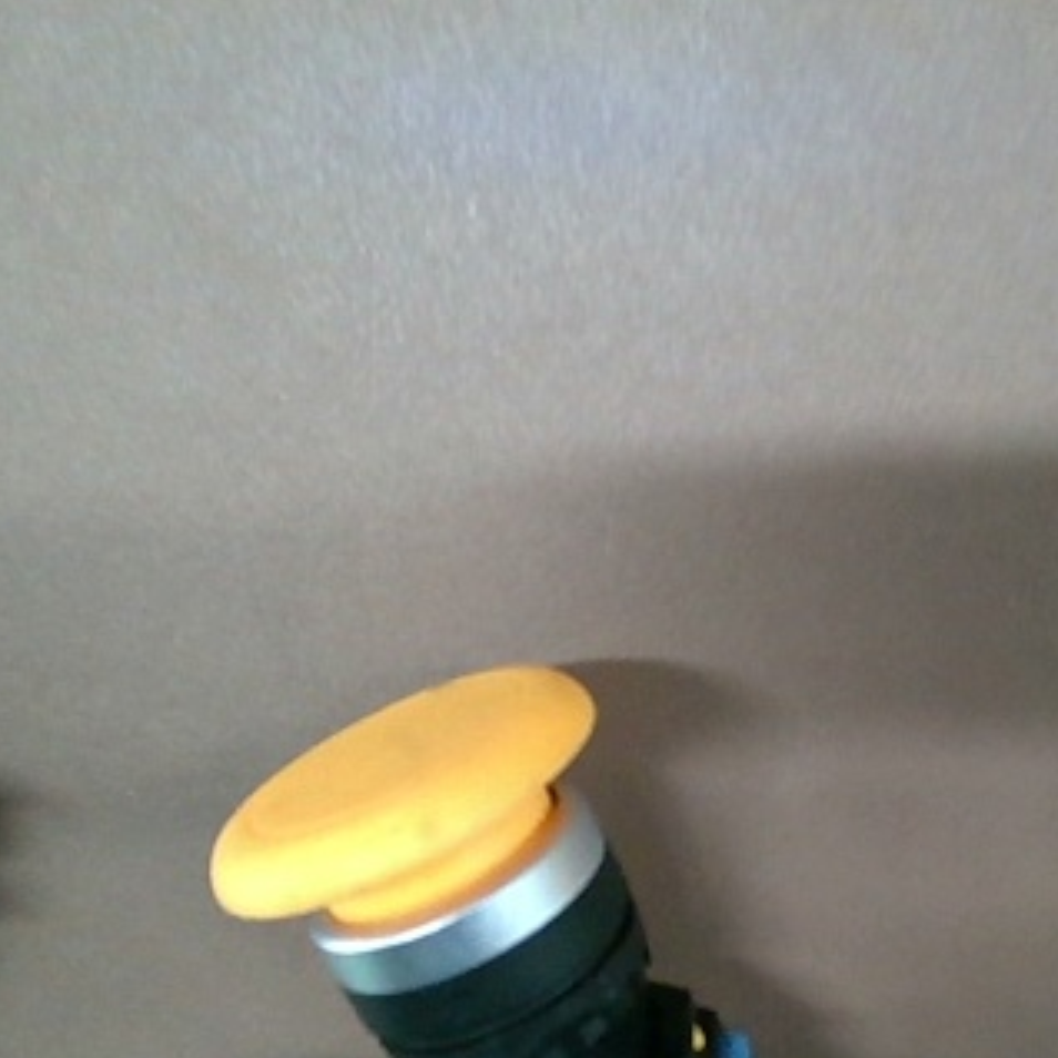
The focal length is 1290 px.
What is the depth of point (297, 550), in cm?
14.6
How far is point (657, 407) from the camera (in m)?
0.137
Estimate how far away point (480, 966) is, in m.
0.116
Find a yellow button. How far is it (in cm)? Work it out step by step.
Pixel: (414, 813)
Edges: (222, 906), (594, 720)
Size in the image = √((594 - 222)² + (906 - 720)²) = 416 px
Real size ≈ 3.8 cm
Depth = focal length · real size / size in the image = 1290 · 3.8 / 416 = 11.8 cm
